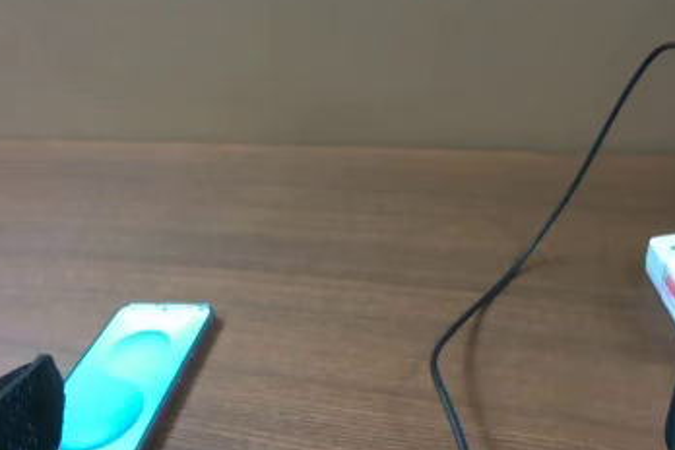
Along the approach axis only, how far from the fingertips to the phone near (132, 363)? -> 0.220 metres
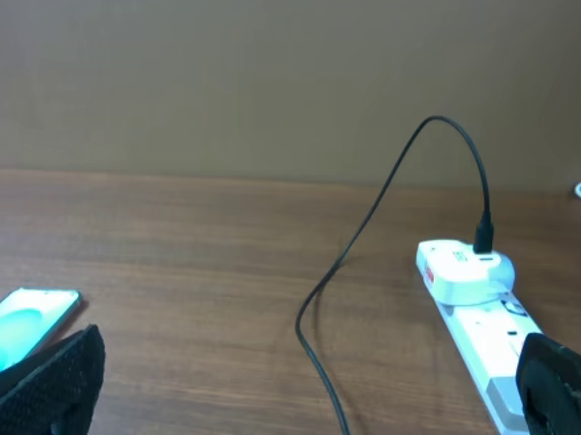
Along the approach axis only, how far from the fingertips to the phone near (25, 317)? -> 0.216 metres
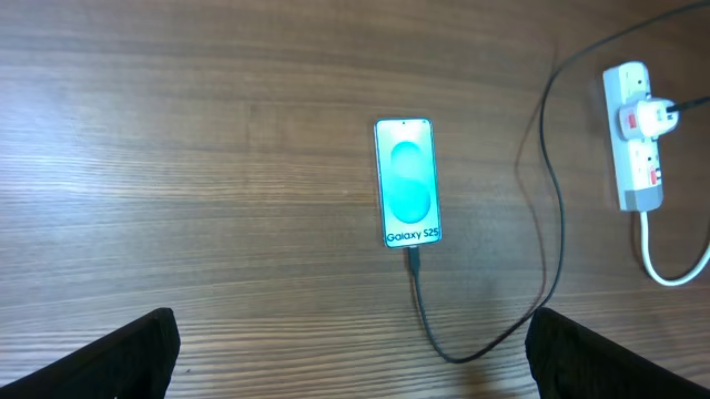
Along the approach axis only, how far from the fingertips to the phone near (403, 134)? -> 0.336 metres
